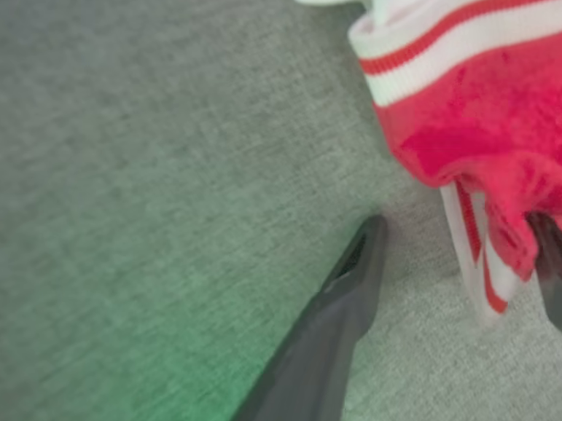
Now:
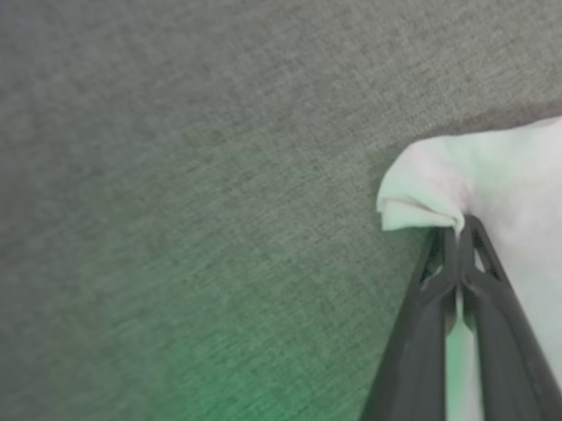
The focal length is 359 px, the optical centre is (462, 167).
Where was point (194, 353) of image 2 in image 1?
out of view
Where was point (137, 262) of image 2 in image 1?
out of view
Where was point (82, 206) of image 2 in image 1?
out of view
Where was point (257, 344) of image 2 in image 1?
out of view
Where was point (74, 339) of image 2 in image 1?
out of view
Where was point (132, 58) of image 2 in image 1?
out of view
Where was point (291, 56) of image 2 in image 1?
out of view
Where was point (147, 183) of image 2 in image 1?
out of view
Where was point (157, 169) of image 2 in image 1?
out of view
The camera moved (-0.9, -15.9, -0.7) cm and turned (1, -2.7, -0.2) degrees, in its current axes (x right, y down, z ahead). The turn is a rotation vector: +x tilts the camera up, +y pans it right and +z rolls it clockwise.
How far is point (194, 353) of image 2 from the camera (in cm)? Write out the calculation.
Match in image 1: out of view, so can't triangulate
Depth by eye ≈ 9.3 cm
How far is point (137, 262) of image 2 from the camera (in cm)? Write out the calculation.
Match in image 1: out of view, so can't triangulate
Depth by eye ≈ 9.0 cm
